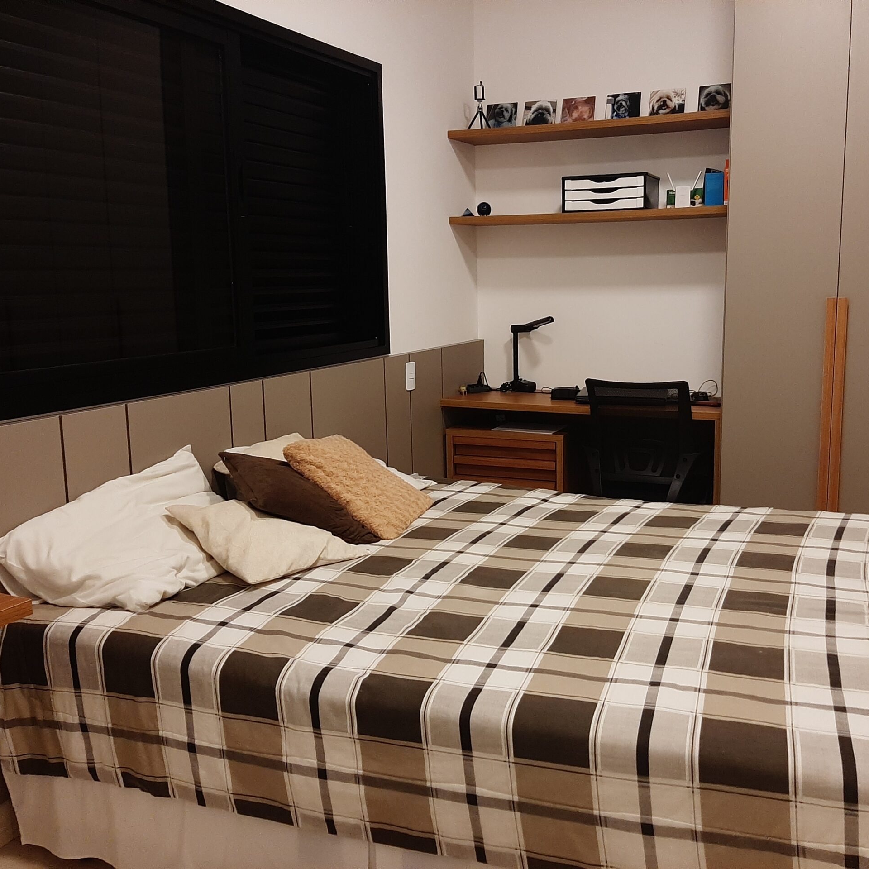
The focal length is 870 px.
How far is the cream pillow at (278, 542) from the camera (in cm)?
238.4
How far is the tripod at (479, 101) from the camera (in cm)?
400.2
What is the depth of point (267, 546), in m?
2.314
